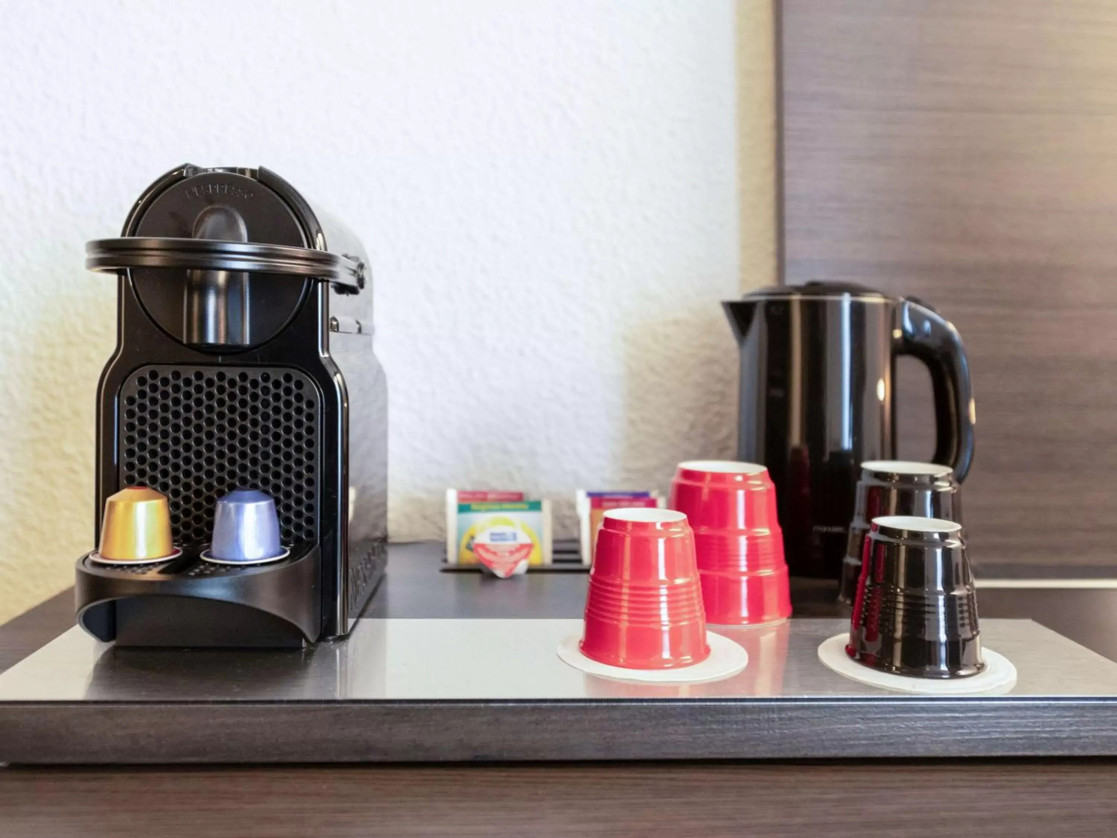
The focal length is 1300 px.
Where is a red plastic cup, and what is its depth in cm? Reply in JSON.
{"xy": [645, 592], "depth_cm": 58.1}
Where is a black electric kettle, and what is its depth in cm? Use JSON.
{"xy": [837, 401], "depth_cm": 76.4}
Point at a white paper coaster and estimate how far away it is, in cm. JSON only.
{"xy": [924, 686], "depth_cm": 56.2}
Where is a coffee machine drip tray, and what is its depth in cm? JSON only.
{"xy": [202, 601], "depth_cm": 59.1}
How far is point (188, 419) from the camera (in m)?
0.618
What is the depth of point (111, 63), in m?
0.854
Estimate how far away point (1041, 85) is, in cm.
87.0
